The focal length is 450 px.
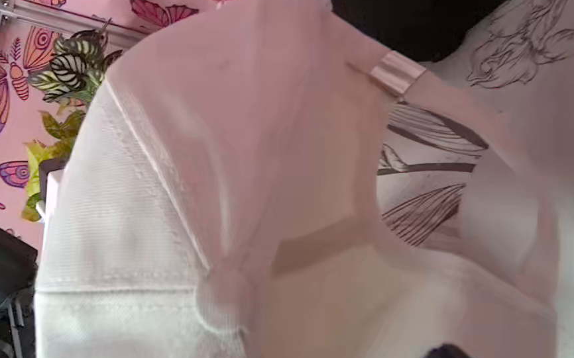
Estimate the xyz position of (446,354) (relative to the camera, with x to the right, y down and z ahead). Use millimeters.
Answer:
(31, 32, 102)

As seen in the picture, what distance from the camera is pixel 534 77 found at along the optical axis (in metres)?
0.31

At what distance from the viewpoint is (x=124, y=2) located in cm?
73.5

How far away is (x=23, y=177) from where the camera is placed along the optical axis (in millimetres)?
740

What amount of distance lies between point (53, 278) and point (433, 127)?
307mm

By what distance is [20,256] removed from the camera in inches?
14.15

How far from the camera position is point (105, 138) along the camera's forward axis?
0.14 metres

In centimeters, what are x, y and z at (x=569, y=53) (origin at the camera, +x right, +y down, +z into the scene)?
(16.2, -7.1, 28.9)

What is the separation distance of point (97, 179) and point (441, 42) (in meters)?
0.29

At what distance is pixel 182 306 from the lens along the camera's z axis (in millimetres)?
116

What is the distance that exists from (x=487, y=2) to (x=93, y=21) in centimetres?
70.7

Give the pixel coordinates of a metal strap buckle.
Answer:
(399,78)

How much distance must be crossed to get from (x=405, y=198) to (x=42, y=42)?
719mm

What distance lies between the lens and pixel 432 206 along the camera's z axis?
363 mm

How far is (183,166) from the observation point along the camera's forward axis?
0.426ft
